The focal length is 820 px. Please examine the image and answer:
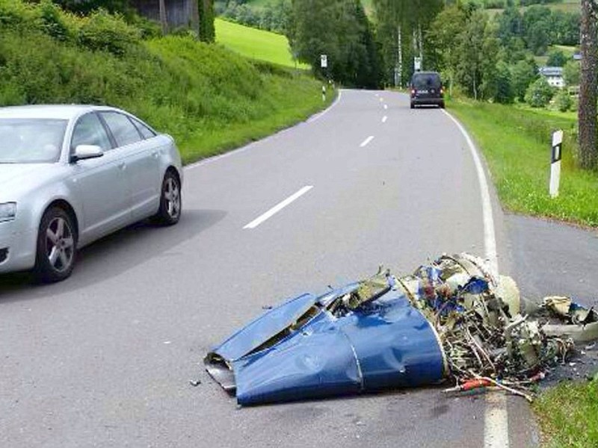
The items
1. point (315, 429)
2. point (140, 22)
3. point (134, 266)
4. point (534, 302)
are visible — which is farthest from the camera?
point (140, 22)

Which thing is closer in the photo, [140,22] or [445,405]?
[445,405]

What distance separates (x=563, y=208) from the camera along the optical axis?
1093cm

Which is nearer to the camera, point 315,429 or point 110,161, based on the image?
point 315,429

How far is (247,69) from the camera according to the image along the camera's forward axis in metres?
34.9

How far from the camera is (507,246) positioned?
872cm

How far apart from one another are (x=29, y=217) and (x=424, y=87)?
34.6 meters

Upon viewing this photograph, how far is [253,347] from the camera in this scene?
505 cm

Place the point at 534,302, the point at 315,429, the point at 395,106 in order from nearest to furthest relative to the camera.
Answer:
the point at 315,429 < the point at 534,302 < the point at 395,106

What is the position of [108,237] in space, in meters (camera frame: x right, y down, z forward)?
(-2.20, 0.16, 9.45)

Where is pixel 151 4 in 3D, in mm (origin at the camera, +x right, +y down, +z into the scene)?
(-8209, -12200, 45406)

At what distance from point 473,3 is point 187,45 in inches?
1856

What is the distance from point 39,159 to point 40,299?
1652 millimetres

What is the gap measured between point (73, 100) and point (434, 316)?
16.2m

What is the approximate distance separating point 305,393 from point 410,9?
75.0m

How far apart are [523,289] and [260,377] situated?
3062mm

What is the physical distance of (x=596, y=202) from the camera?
11164 millimetres

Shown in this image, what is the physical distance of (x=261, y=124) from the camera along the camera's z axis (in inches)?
1062

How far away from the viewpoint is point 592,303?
6.52 metres

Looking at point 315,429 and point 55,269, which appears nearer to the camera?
point 315,429

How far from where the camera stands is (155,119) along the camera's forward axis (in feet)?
70.6

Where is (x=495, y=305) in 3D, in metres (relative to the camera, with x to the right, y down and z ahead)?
(1.25, 0.52, 5.19)

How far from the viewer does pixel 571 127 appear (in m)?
29.6
